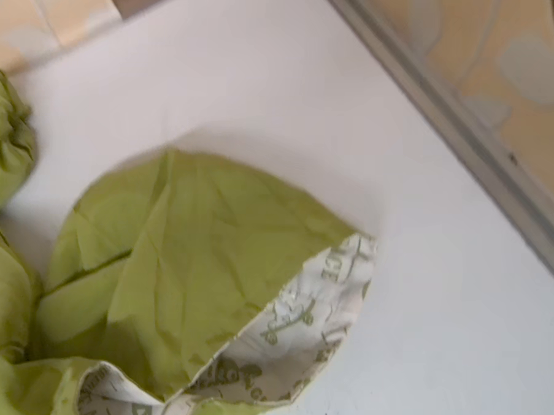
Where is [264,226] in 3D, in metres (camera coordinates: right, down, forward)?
(-0.011, 0.013, 0.294)

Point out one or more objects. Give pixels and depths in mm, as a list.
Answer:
- hood (191, 255): 284 mm

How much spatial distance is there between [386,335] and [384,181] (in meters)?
0.113

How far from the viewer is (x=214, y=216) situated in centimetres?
29.5

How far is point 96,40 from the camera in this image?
17.36 inches

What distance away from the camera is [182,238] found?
0.944 feet

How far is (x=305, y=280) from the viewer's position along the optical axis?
1.034 feet

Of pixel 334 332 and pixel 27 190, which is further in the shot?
pixel 27 190

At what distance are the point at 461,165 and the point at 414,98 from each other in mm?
67

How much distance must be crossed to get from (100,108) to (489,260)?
0.358 m

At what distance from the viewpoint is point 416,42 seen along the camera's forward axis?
0.449 meters

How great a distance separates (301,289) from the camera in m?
0.315

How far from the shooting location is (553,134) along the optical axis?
36.3 cm

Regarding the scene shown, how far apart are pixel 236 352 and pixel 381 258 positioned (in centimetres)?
12.6

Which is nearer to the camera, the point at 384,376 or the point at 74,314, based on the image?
the point at 74,314

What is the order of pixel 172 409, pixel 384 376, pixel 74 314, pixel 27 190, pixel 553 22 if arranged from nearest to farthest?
pixel 172 409 → pixel 74 314 → pixel 384 376 → pixel 553 22 → pixel 27 190

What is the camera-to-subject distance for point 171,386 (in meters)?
0.247

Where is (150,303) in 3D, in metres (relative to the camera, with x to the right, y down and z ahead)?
(-0.087, 0.062, 0.269)
